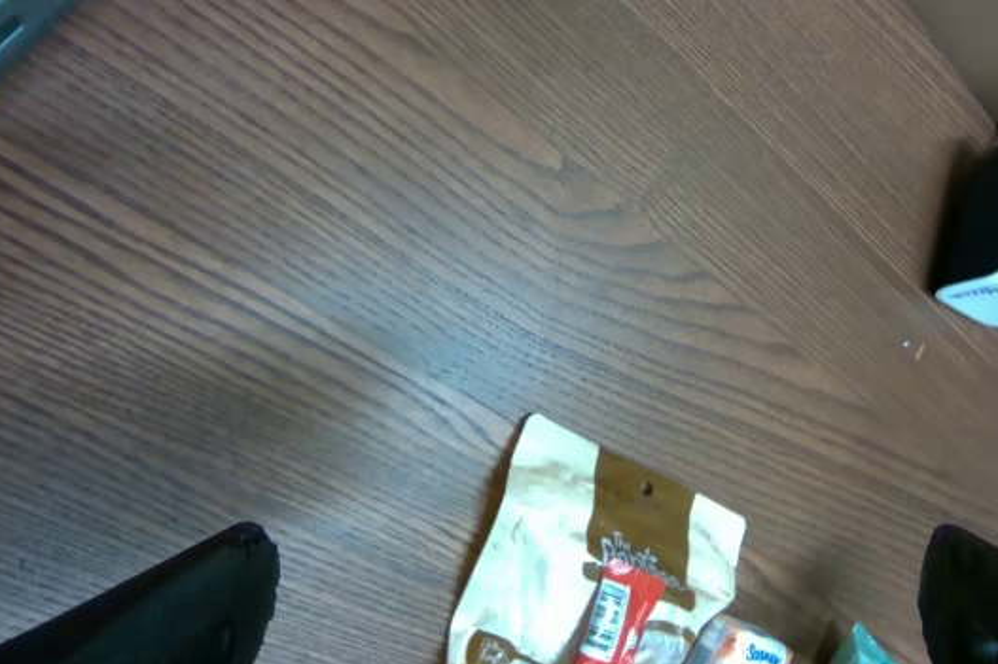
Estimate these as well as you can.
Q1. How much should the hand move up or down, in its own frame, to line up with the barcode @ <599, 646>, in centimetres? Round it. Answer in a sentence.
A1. In the gripper's frame, the vertical correction needed to align with the barcode @ <599, 646> is 17 cm down.

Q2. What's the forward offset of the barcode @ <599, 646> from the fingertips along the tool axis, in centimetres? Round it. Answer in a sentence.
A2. Along the tool axis, the barcode @ <599, 646> sits beyond the tool tip by 11 cm.

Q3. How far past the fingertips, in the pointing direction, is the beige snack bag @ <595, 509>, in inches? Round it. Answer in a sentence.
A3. The along-axis distance from the fingertips to the beige snack bag @ <595, 509> works out to 6 in.

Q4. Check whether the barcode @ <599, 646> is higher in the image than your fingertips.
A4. No.

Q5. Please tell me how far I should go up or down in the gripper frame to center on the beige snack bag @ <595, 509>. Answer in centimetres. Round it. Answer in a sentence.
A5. For the arm to point straight at the beige snack bag @ <595, 509>, its up/down shift in gripper coordinates is 13 cm down.

